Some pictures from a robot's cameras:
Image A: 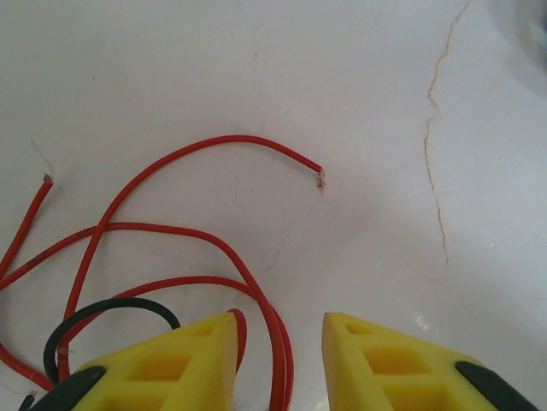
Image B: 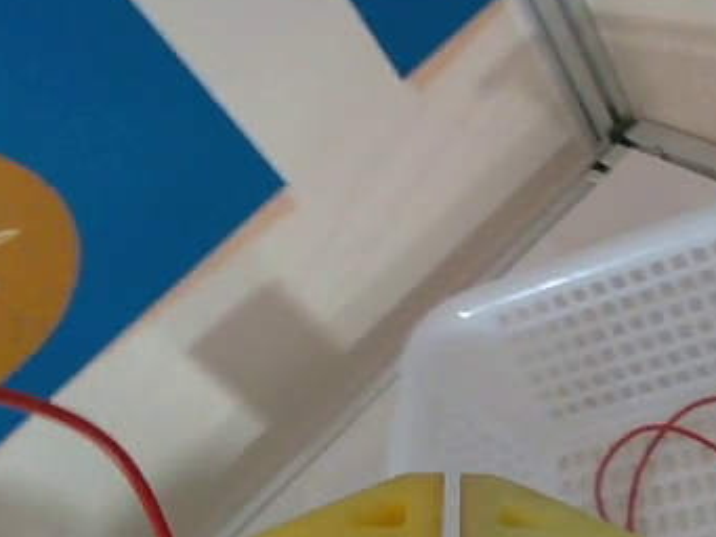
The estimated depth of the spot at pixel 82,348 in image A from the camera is 0.138 m.
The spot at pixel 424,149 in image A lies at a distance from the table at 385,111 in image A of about 0.027 m.
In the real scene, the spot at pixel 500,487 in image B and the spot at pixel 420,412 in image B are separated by 0.325 m, point to point.
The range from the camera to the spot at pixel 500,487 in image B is 0.086 m.
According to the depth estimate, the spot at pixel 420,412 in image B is 0.408 m from the camera.
